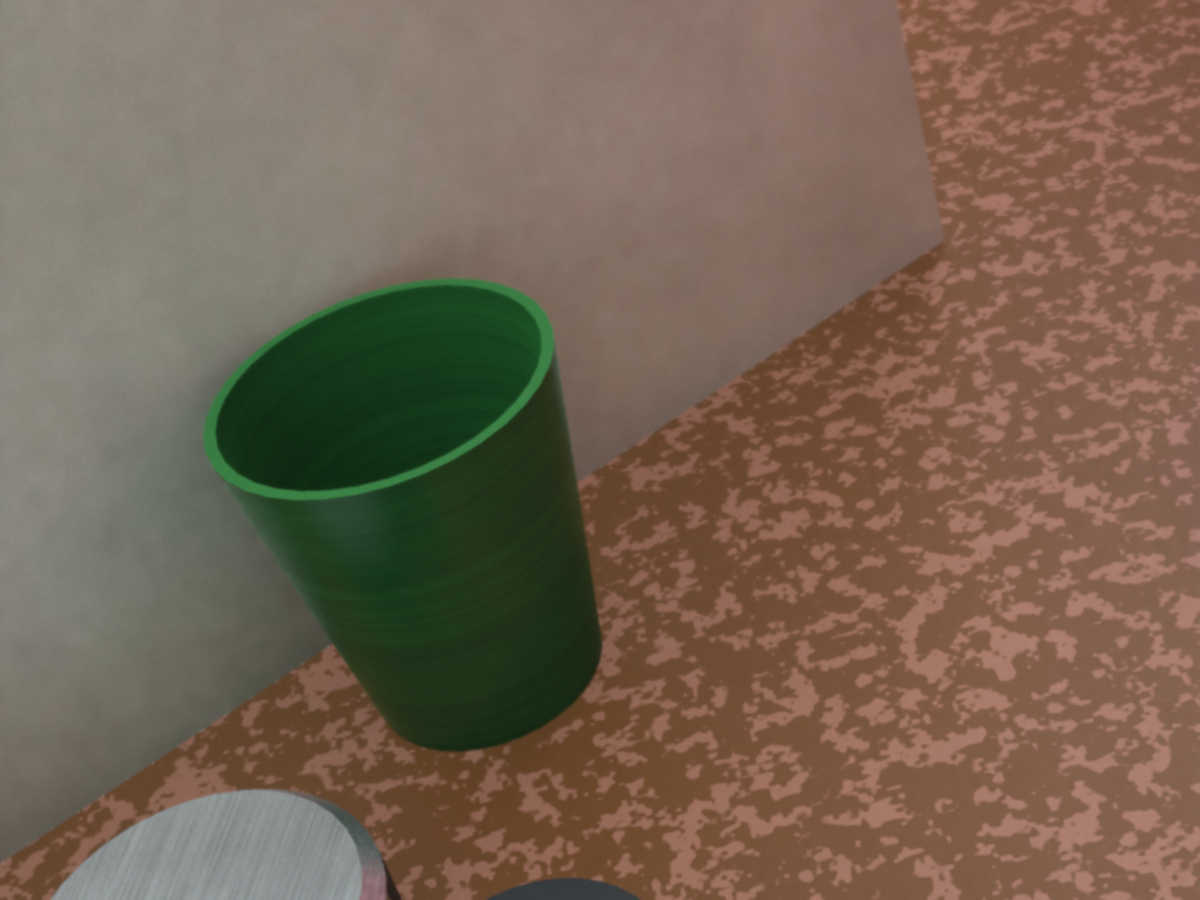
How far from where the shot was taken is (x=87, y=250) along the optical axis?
507 millimetres

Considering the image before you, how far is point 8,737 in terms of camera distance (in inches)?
21.32

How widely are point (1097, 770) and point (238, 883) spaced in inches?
7.45

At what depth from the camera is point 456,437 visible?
1.845 ft

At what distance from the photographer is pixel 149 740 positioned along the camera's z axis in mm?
566

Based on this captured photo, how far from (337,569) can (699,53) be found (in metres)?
0.18

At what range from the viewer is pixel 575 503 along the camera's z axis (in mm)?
526

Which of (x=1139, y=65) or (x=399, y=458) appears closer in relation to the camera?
(x=399, y=458)

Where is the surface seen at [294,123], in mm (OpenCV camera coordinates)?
(-73, -78, 526)

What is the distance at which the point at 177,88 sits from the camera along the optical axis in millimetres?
505

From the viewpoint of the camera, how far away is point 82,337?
1.686 ft

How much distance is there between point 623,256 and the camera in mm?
599

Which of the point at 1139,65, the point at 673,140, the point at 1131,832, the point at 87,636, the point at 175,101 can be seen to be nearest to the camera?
the point at 1131,832

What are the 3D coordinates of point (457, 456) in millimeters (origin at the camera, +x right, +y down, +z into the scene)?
(-31, 1, 479)

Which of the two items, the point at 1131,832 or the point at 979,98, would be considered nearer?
the point at 1131,832

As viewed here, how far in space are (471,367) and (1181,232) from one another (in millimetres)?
225

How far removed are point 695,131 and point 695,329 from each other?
0.06 meters
